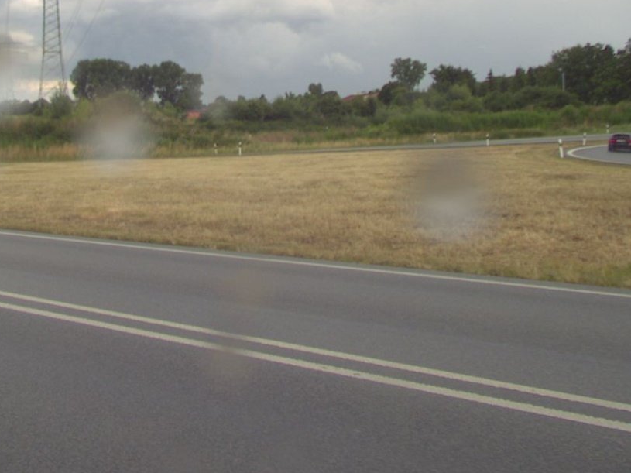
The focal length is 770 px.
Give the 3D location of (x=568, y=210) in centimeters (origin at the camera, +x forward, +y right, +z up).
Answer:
(1604, 476, 53)

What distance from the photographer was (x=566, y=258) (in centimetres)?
1143

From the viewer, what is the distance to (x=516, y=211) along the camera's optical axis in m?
16.2

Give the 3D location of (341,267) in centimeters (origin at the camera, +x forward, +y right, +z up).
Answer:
(1006, 28, -37)

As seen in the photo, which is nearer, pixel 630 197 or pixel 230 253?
pixel 230 253

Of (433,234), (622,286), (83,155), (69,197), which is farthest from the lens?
(83,155)

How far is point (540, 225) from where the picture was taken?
46.2ft

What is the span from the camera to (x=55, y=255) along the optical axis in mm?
10894

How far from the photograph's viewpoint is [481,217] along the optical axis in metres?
15.4

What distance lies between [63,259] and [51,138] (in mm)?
68905

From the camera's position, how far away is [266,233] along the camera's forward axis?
1427 cm

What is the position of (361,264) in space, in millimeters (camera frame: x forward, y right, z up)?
(10134, 549, -329)

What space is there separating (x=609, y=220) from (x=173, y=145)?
66.6 m

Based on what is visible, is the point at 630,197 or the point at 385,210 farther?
the point at 630,197

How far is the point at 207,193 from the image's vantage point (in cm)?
2424

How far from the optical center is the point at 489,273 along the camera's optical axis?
31.9 feet

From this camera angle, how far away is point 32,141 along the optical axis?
74.3 meters

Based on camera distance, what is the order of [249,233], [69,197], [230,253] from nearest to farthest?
[230,253] → [249,233] → [69,197]

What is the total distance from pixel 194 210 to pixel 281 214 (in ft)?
7.61

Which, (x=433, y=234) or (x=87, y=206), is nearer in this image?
(x=433, y=234)

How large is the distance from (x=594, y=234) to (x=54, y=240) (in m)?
8.74

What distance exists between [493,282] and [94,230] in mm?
8695

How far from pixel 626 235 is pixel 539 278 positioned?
4.15 meters
